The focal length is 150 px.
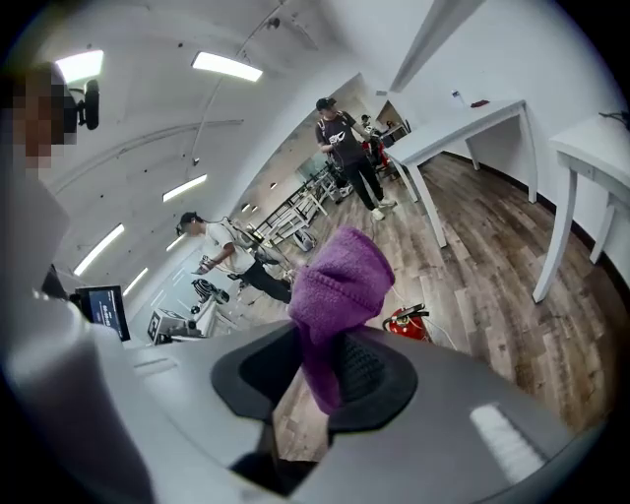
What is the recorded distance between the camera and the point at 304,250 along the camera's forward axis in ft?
9.388

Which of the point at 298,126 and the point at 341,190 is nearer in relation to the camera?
the point at 298,126

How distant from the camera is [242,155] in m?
3.510

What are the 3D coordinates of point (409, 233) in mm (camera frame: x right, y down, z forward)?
(912, -150, 1338)

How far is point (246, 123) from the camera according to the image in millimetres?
2871

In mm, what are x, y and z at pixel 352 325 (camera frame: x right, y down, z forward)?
(23, 51, 92)

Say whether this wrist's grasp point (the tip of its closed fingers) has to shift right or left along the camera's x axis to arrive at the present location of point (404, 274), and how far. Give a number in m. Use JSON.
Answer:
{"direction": "right", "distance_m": 0.690}

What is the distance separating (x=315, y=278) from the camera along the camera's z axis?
9.6cm

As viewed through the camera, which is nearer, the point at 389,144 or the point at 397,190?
the point at 389,144

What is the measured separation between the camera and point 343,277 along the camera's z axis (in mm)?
95

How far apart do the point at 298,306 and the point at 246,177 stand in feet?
16.198

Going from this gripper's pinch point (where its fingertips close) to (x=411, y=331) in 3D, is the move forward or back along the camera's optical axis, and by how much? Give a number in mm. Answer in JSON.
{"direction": "forward", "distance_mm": 331}

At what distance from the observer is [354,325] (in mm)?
93

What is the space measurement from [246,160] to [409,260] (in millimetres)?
4550

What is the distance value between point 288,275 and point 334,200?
2.630 m

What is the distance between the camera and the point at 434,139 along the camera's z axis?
600 mm

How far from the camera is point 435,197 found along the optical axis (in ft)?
4.618

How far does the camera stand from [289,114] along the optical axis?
2663 millimetres

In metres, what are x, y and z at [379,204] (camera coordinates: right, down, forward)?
(0.930, -0.677, 2.111)

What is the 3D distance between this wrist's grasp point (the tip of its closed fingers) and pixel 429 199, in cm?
105.9

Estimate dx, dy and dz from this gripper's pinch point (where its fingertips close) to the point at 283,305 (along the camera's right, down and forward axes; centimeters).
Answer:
(-45.8, 72.5, 183.0)

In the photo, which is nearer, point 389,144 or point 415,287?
point 415,287

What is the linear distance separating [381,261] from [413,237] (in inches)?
57.14

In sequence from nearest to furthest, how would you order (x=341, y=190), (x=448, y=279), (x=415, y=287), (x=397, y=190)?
(x=448, y=279) < (x=415, y=287) < (x=397, y=190) < (x=341, y=190)

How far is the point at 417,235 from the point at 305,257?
6.185 ft

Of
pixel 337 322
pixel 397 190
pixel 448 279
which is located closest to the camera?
pixel 337 322

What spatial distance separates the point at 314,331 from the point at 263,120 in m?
4.383
